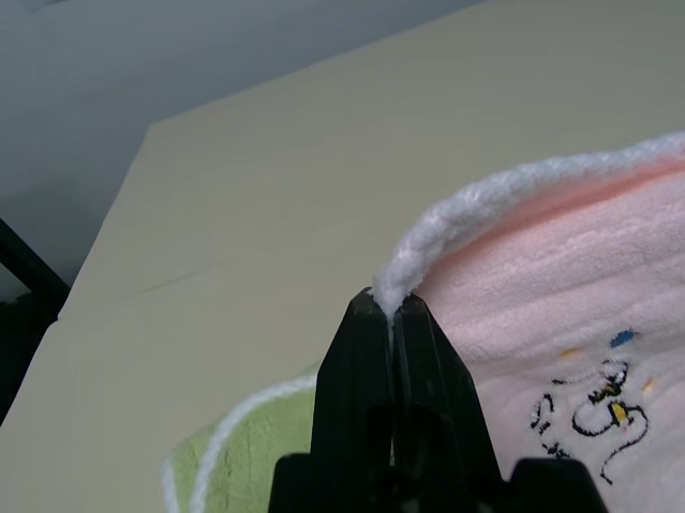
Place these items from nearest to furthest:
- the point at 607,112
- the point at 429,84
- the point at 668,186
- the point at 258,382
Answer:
1. the point at 668,186
2. the point at 258,382
3. the point at 607,112
4. the point at 429,84

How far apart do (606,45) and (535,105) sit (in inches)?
6.76

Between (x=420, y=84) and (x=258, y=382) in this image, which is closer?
(x=258, y=382)

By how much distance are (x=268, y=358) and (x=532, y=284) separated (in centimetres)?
24.7

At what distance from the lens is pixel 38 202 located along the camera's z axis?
1.463m

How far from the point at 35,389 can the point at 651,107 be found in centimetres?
64.6

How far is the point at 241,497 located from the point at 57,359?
12.04 inches

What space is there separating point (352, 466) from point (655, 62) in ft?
1.987

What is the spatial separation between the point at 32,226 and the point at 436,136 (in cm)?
159.6

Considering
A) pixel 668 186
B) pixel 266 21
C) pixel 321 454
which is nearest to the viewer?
pixel 321 454

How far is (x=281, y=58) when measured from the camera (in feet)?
4.041

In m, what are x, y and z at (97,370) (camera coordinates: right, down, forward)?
(-0.219, 0.102, 0.372)

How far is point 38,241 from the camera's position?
155.2 cm

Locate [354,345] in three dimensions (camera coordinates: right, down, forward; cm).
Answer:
(0.2, 1.8, 8.6)

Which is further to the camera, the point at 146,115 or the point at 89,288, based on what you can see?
the point at 146,115

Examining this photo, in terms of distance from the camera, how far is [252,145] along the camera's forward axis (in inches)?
26.32

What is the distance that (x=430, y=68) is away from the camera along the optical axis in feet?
2.250

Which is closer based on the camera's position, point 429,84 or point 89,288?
point 89,288

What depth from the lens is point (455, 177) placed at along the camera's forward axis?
0.430m

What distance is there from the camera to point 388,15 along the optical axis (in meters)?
1.179

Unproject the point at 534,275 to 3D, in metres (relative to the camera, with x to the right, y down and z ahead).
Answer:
(0.050, 0.005, 0.110)

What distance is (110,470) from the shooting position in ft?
0.942

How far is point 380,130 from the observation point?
566 mm
